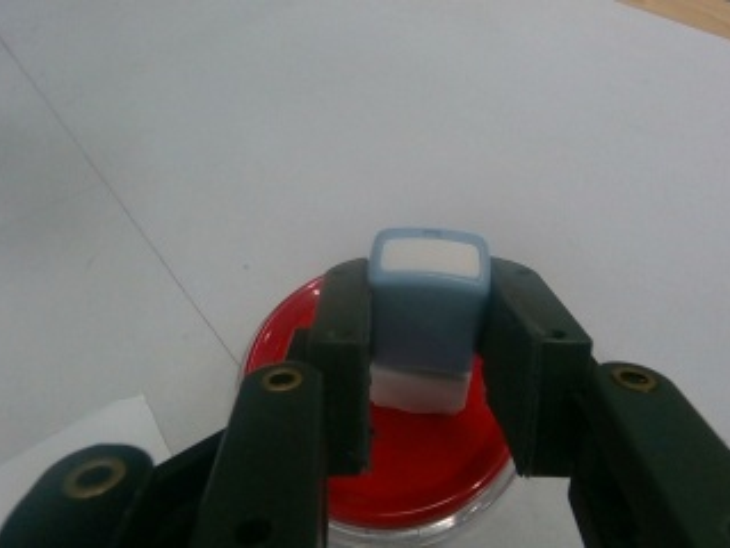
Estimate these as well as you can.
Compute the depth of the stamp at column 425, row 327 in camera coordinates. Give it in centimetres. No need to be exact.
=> 9
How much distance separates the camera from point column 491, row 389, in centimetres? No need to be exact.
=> 9
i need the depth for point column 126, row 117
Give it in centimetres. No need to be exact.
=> 24
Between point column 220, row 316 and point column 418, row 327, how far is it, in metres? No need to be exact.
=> 0.09
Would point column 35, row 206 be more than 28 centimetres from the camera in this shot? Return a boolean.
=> false
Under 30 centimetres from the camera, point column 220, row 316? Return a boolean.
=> true
